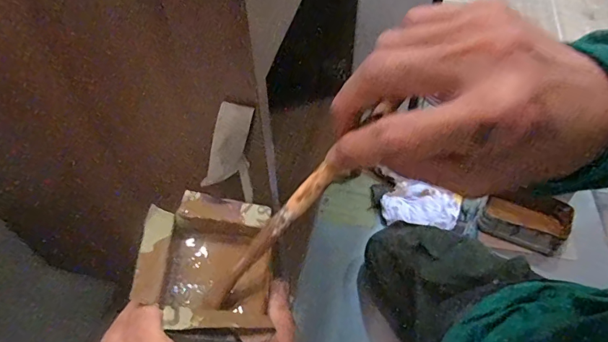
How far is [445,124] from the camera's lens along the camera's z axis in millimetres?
174

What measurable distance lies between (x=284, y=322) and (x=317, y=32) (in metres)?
0.74

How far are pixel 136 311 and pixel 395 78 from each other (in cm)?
17.1

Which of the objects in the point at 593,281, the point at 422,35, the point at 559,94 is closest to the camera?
the point at 559,94

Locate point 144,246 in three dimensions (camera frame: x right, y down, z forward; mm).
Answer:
(-91, 43, 239)

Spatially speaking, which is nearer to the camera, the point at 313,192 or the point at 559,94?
the point at 559,94

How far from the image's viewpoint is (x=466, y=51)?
0.582 feet

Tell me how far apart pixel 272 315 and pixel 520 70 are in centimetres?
17.4

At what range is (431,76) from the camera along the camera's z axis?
0.18m

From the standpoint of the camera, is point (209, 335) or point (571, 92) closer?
point (571, 92)

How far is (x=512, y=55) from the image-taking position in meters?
0.17

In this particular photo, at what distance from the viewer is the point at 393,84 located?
0.19m

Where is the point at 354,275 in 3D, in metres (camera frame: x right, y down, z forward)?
(0.101, 0.209, 0.851)

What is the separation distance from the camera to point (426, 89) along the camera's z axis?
187 mm

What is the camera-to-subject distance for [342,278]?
2.778 feet

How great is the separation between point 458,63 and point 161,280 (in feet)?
0.60

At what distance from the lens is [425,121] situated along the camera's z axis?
17.8cm

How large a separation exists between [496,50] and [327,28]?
746mm

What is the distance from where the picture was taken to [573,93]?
0.595 feet

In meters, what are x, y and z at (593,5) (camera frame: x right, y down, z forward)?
(1.027, -0.585, 1.546)

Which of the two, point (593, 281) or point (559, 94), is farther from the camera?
point (593, 281)

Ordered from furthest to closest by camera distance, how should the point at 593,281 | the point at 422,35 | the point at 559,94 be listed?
1. the point at 593,281
2. the point at 422,35
3. the point at 559,94

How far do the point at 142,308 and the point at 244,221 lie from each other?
80 mm
